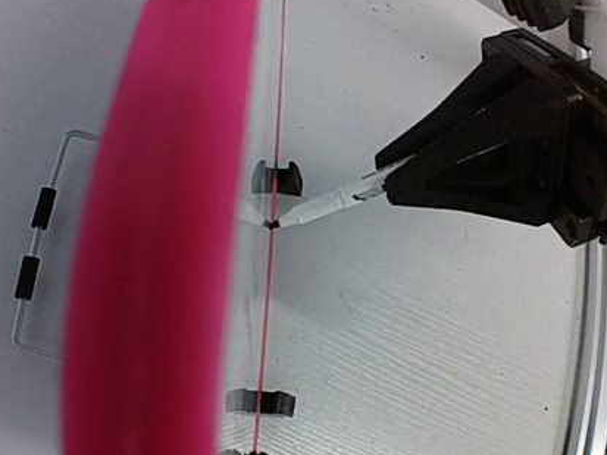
The depth of pixel (444, 311) is 36.7 cm.
In this image, the depth of pixel (55, 55) is roughly 35.2 cm.
Of the two, pixel (595, 336) and pixel (5, 204), the one nearest the camera is pixel (5, 204).
The depth at pixel (304, 303) is 33.3 cm.
Along the camera's viewing axis, pixel (588, 338) is 40.4 cm out.
The distance from the camera to pixel (575, 281) is 43.4 cm.
